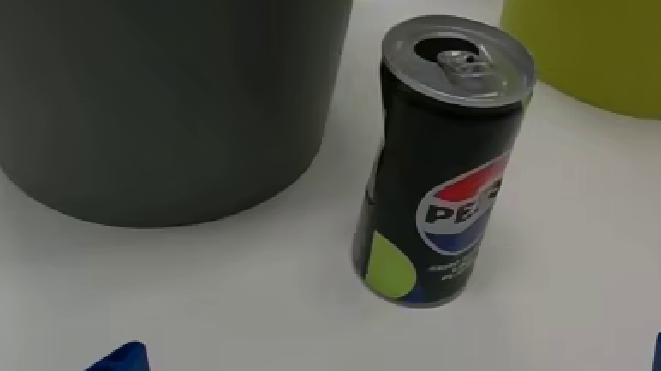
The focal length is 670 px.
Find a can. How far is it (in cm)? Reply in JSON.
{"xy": [452, 108], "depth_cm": 20.7}
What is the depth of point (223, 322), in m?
0.25
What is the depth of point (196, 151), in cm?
25.6
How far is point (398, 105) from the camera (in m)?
0.22
